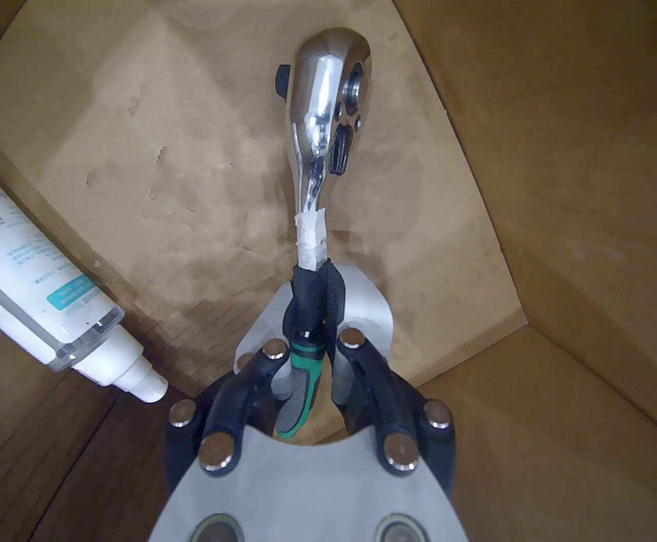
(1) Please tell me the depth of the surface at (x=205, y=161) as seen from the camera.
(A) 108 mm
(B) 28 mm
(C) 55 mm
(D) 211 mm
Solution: (A)
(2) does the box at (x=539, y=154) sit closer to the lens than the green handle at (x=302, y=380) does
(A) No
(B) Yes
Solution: (B)
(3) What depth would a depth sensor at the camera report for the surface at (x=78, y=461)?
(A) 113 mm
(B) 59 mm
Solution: (A)
